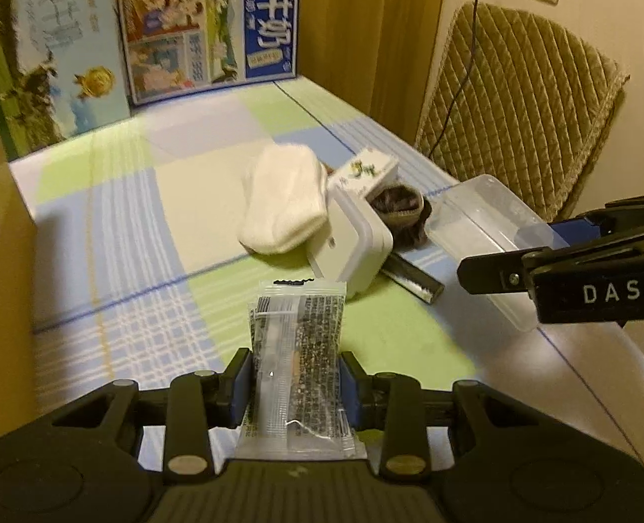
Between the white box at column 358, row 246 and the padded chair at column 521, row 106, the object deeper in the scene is the padded chair.
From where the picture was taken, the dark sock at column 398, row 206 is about 29 cm away.
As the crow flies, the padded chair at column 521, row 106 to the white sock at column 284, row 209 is 66 cm.
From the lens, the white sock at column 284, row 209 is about 26 cm away.
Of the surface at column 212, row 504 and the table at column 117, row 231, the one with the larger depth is the table at column 117, row 231.
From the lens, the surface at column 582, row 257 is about 11 cm away.
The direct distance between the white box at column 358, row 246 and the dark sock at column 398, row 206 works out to 7 cm.
